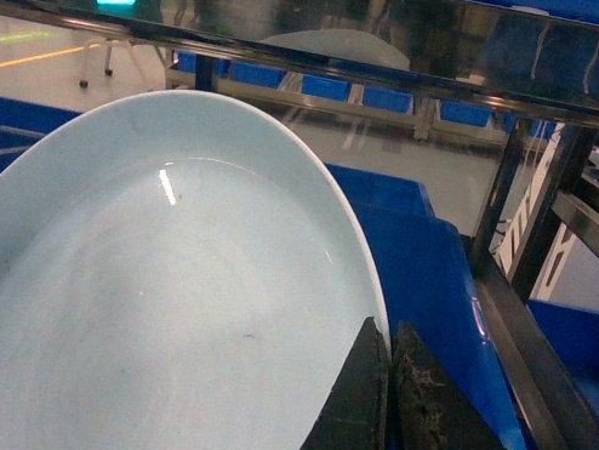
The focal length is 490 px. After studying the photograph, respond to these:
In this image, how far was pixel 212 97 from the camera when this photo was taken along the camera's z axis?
0.142m

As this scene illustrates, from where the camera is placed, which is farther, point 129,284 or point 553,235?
point 553,235

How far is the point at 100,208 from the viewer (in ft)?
0.562

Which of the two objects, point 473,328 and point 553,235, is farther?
point 553,235

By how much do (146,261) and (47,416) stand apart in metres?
0.054

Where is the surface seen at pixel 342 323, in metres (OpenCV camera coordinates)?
(0.011, 0.024, 0.119)

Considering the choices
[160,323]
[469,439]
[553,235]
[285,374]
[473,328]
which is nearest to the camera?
[469,439]

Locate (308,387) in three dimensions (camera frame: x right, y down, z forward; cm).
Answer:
(0.2, 4.0, 11.9)

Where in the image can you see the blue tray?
(429, 286)

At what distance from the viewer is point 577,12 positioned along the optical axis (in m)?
0.248

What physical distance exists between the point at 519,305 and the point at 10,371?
793mm

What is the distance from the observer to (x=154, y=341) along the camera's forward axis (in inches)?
5.90

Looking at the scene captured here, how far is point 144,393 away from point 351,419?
9.2cm

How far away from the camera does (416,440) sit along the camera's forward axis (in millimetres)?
73

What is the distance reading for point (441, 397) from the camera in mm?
74

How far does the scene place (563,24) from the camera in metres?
0.249

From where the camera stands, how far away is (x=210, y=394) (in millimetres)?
133

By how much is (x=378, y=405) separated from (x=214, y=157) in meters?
0.101
